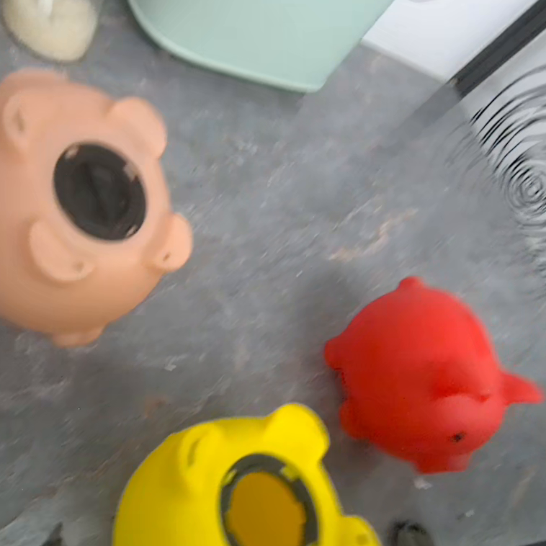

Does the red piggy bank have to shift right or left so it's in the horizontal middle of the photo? left
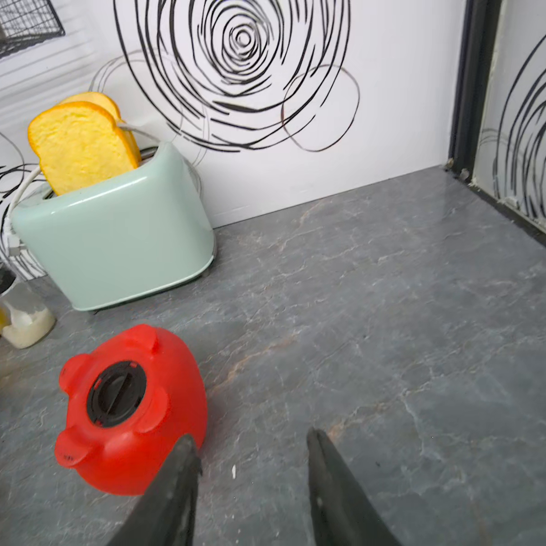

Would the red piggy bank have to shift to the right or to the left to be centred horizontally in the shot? right
